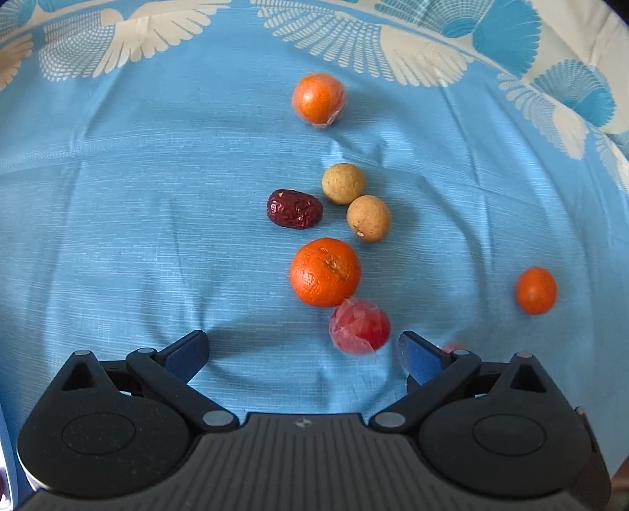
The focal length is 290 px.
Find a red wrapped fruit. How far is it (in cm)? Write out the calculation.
Position in the image: (360, 326)
Edge pixels: (348, 353), (369, 303)
Size in the image = √((369 - 348)² + (353 - 303)²) = 54 px
Actual size ≈ 2.7 cm
Distance from the camera = focal length · actual size / size in the image = 290 · 2.7 / 54 = 14.5 cm
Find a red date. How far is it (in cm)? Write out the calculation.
Position in the image: (295, 208)
Edge pixels: (266, 205), (322, 213)
Size in the image = √((322 - 266)² + (213 - 205)²) = 57 px
Actual size ≈ 3.2 cm
Distance from the camera = focal length · actual size / size in the image = 290 · 3.2 / 57 = 16.3 cm
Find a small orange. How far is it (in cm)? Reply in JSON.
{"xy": [536, 290], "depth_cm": 16.6}
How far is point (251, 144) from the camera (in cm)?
18.2
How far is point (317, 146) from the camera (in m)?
0.188
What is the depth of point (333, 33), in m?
0.237
